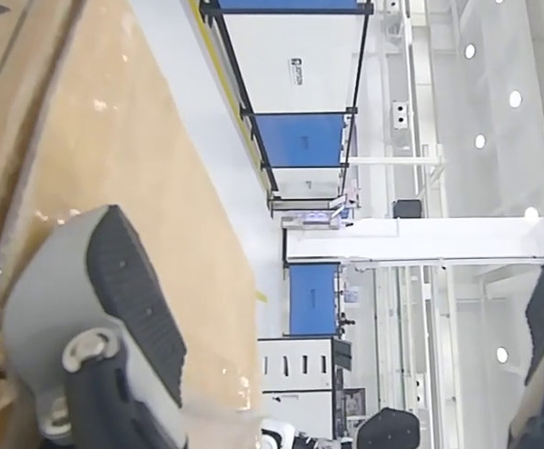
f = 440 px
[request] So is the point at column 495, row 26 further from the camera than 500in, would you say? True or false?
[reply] False.
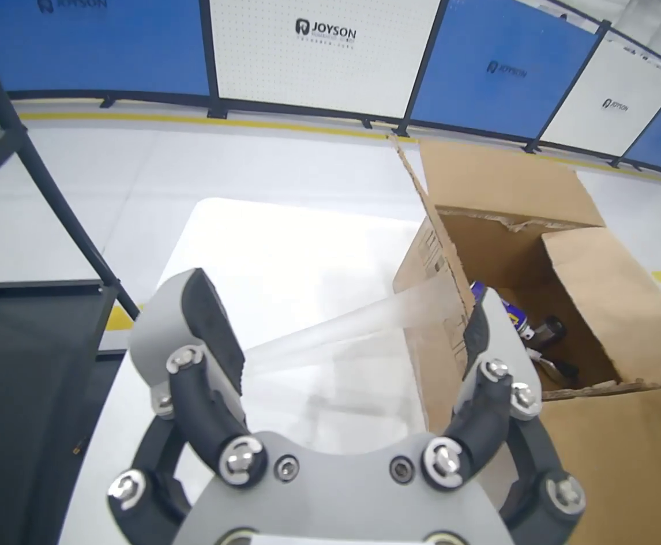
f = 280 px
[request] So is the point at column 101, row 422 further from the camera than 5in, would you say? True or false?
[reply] True.
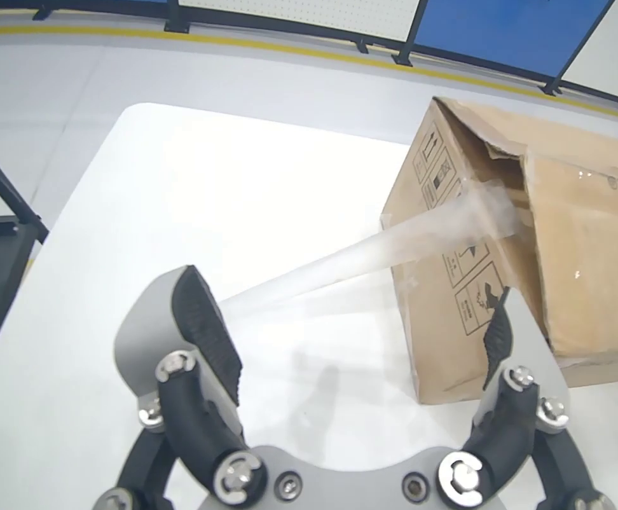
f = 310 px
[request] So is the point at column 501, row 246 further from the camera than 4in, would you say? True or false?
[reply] True.
